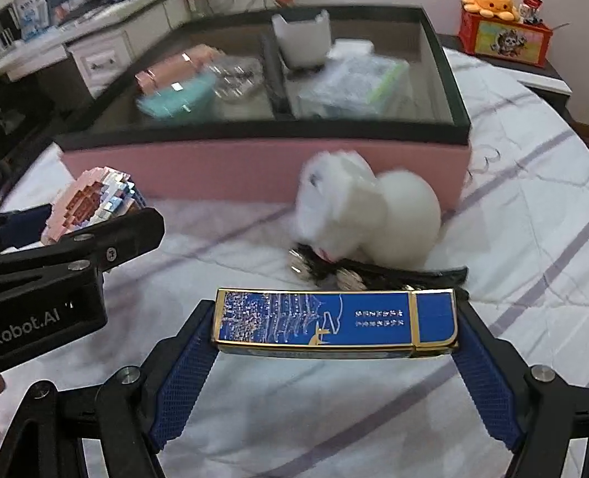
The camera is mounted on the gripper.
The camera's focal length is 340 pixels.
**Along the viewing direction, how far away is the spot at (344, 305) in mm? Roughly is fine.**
105 millimetres.

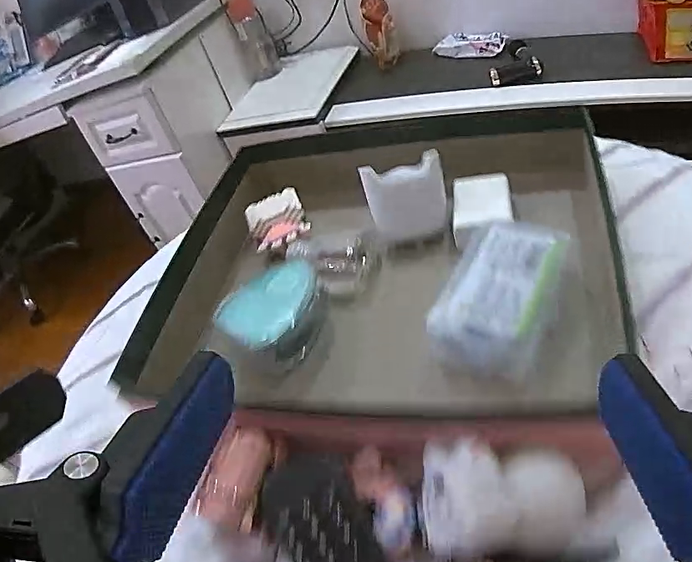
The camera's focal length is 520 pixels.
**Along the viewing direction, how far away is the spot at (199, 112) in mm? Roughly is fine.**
1229 millimetres.

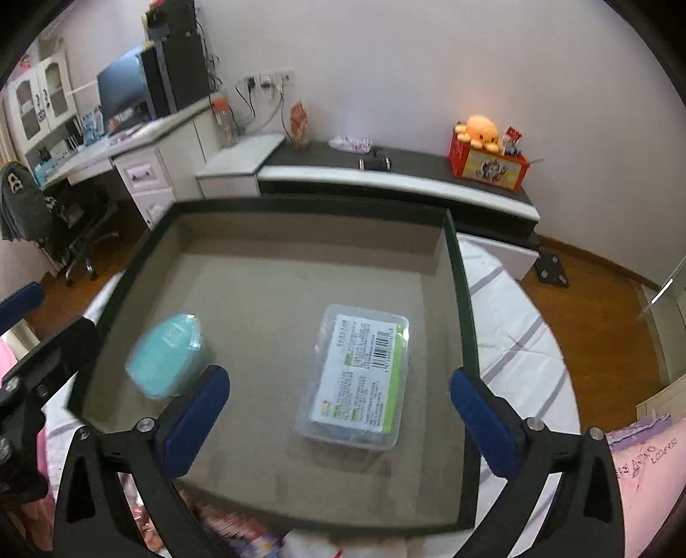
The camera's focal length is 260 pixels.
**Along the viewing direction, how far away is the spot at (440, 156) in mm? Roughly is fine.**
1069 millimetres.

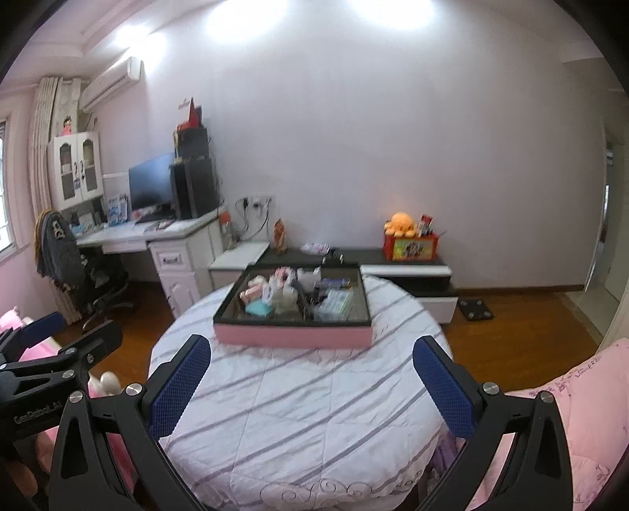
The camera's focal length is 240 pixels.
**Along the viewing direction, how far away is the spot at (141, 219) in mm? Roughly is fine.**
1575 millimetres.

